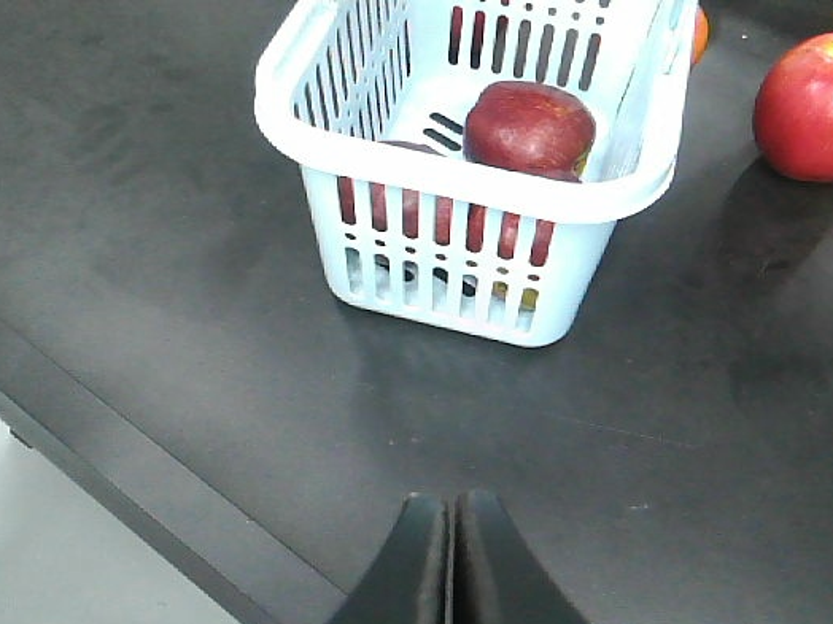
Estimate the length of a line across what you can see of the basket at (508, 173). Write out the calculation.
Real span ~ 17.2 cm
Edges: (302, 173), (673, 173)
Span in pixels = 673 - 302 = 371 px
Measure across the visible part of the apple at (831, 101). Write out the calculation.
Real span ~ 9.6 cm
Edges: (831, 34), (831, 180)
Span in pixels = 180 - 34 = 146 px
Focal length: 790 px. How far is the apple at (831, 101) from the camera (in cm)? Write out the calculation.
Distance = focal length * real span / span in pixels = 790 * 9.6 / 146 = 51.9 cm
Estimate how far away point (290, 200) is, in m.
0.534
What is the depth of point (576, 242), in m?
0.379
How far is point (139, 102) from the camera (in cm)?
58.3
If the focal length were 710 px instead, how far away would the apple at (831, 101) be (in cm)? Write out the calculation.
Distance = focal length * real span / span in pixels = 710 * 9.6 / 146 = 46.7 cm
